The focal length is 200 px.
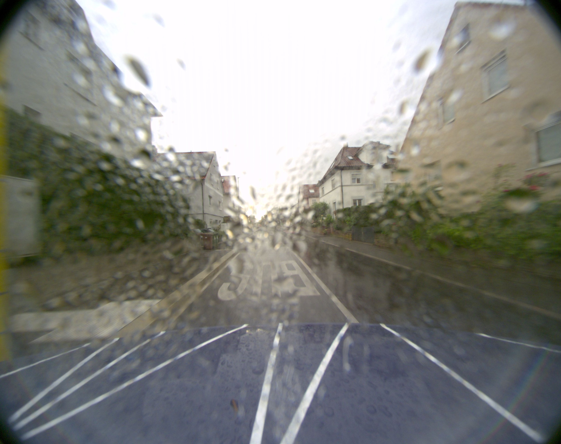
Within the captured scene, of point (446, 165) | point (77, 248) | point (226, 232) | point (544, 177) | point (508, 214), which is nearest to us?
point (77, 248)

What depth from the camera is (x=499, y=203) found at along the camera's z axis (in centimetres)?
530

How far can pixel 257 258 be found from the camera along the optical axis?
31.3ft

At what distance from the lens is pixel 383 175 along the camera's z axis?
2234 centimetres

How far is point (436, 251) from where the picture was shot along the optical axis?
22.5 ft

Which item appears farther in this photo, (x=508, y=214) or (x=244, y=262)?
(x=244, y=262)

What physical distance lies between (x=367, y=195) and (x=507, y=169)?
17204 mm

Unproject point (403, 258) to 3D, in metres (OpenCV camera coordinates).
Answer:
(5.29, 1.47, 8.56)

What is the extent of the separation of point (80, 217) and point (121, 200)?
1.22 m

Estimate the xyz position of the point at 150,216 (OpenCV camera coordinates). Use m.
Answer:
(-4.48, -0.25, 6.71)

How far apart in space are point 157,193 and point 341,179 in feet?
62.4

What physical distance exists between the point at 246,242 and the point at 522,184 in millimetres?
16488

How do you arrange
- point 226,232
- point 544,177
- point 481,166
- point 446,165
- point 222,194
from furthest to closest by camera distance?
point 222,194, point 226,232, point 446,165, point 481,166, point 544,177

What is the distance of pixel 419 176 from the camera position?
10.2 metres

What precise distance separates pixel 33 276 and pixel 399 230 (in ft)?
36.7

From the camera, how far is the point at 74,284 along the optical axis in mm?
4305

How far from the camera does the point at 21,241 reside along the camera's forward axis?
82.4 inches

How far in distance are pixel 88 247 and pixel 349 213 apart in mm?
14669

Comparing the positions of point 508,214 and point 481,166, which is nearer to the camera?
point 508,214

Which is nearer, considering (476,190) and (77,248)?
(77,248)

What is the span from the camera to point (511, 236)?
4861 millimetres

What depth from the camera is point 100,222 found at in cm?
475

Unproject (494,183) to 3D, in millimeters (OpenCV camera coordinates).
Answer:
(7387, -1414, 6853)
